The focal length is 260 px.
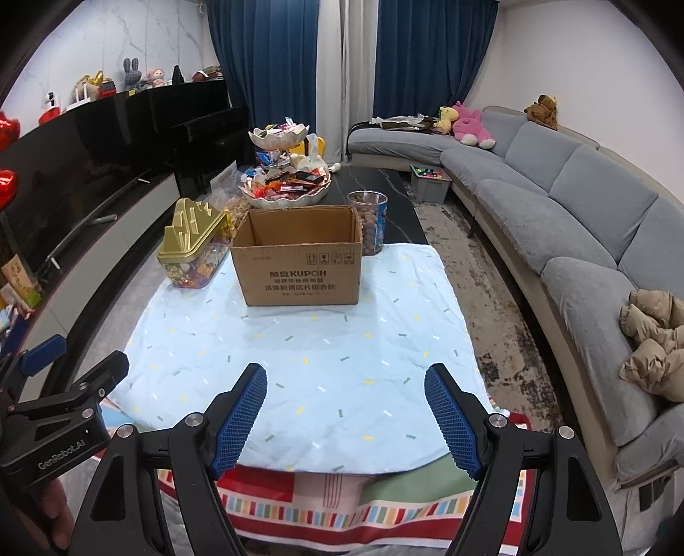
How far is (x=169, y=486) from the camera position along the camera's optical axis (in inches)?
9.80

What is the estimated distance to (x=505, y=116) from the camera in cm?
167.9

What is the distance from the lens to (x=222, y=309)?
519 millimetres

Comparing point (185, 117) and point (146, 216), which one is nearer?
point (146, 216)

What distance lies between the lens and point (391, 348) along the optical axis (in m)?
0.46

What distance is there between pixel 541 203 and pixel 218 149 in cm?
230.0

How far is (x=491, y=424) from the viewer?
2.92 inches

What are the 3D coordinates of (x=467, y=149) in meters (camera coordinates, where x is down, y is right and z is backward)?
(-1.178, 0.988, -1.739)

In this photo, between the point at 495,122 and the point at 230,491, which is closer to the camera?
the point at 230,491

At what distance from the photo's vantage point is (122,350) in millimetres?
865

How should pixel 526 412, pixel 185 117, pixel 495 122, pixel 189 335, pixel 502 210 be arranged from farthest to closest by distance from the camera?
pixel 495 122 > pixel 185 117 > pixel 502 210 > pixel 526 412 > pixel 189 335

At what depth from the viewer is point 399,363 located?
43.4 cm

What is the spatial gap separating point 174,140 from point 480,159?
216.5 cm

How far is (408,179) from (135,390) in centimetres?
218.1

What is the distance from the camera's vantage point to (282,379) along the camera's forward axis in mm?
412

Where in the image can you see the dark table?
(376, 188)

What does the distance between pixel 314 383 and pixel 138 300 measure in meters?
1.26

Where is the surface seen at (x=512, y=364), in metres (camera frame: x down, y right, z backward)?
(0.274, 0.654, -0.860)
